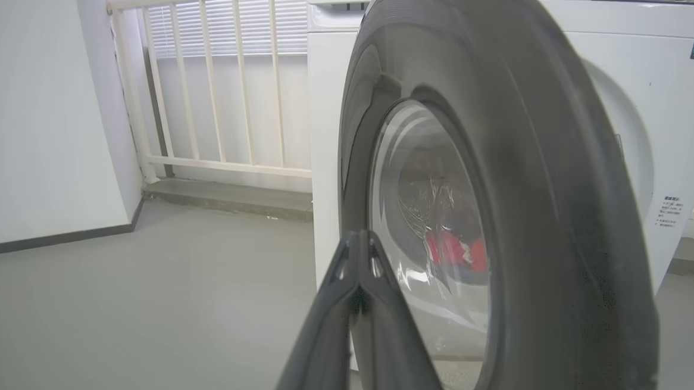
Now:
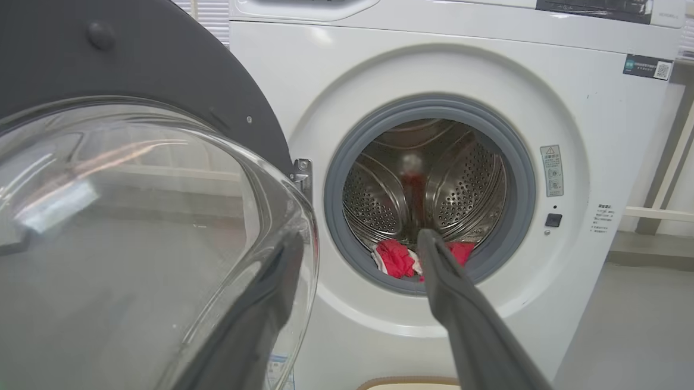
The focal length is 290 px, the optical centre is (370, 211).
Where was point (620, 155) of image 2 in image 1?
[689, 145]
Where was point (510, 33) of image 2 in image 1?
[565, 24]
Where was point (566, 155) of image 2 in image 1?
[628, 145]
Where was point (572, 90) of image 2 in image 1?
[633, 78]
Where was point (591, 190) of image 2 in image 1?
[656, 182]
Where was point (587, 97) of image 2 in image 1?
[650, 85]
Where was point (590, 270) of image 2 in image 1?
[655, 267]
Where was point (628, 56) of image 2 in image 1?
out of view
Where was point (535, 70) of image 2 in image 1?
[591, 60]
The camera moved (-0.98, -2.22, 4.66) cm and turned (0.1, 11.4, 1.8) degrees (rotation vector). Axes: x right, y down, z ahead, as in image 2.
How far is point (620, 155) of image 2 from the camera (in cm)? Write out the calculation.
Match in image 1: (689, 145)
Lens distortion: too large to triangulate
Depth by eye ≈ 41.2 cm
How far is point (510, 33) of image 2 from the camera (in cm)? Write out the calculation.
Match in image 1: (565, 24)
Lens distortion: too large to triangulate
Depth by eye ≈ 37.1 cm
